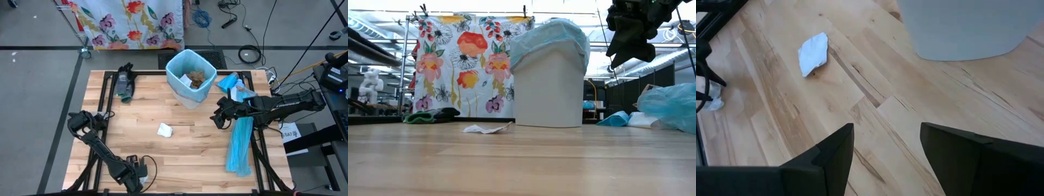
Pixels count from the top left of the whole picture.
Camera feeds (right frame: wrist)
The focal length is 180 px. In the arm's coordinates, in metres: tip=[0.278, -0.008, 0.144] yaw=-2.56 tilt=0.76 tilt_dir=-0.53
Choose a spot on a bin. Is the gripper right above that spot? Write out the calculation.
Bin: at (962, 27)
Spot straight below the gripper: (920, 143)
Gap right in the picture ≈ 0.063 m
Gap up in the picture ≈ 0.114 m
Picture right, in the arm's axes = (cos(yaw), sin(yaw)) = (cos(-2.56), sin(-2.56)) = (-0.836, -0.549)
Picture up, in the arm's axes = (-sin(yaw), cos(yaw)) = (0.549, -0.836)
Move = gap right * picture right + gap up * picture up = 0.063 * (-0.836, -0.549) + 0.114 * (0.549, -0.836) = (0.010, -0.130) m
Target = tip + move = (0.278, -0.008) + (0.010, -0.130) = (0.288, -0.138) m
Distance to move = sqrt(0.010^2 + (-0.130)^2) = 0.130 m
Lined up (within 0.02 m)? 0.130 >= 0.02, so no
